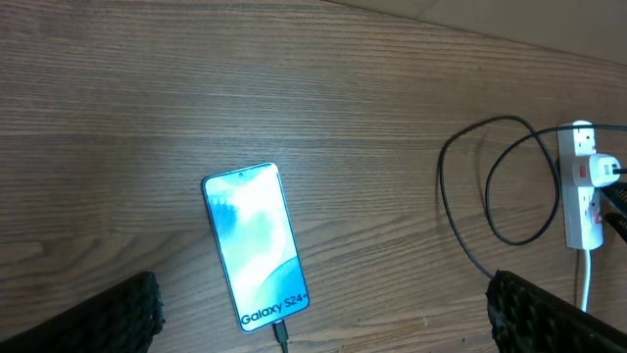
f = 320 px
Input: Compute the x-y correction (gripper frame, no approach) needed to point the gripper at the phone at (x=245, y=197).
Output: 2.7 in to the left and 3.3 in down
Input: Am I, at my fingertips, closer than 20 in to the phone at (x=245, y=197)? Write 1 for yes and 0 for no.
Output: 1
